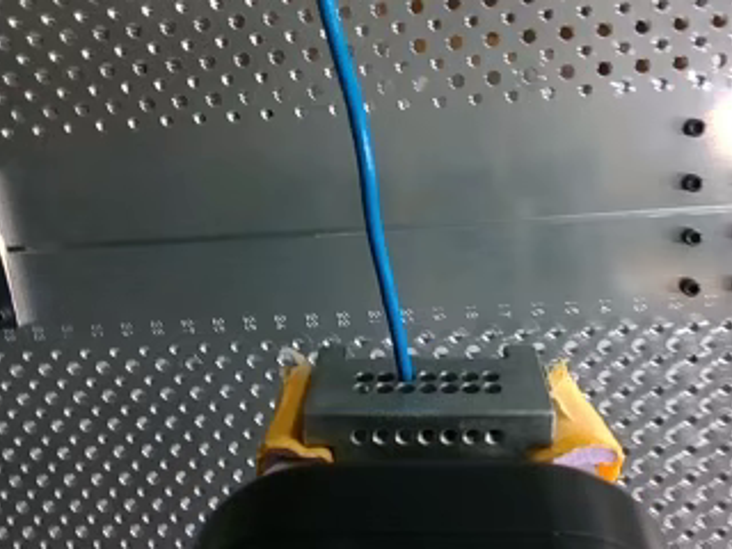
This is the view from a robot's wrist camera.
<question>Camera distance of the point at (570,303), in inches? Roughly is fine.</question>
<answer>Approximately 16 inches.</answer>
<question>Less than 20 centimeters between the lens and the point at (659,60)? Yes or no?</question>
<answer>No.</answer>
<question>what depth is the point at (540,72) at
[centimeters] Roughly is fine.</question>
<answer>Approximately 38 centimeters.</answer>
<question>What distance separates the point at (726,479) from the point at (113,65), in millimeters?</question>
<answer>Approximately 447 millimeters.</answer>
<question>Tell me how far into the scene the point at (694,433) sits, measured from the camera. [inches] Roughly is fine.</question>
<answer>Approximately 16 inches.</answer>
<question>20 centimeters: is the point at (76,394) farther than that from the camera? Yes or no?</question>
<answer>Yes.</answer>
